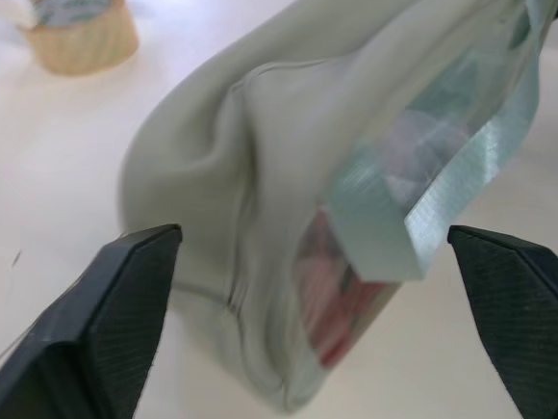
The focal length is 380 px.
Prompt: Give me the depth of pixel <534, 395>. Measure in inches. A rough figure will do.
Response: The depth is 3 inches.

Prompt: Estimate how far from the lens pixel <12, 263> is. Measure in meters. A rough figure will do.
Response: I'd say 0.26 meters.

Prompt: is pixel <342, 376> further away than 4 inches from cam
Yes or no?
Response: yes

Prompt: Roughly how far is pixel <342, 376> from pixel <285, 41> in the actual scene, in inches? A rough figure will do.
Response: Estimated: 7 inches.

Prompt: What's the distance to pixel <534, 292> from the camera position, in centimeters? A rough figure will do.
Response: About 7 centimeters from the camera.

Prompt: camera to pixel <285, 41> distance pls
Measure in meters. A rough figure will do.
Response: 0.12 meters, roughly.

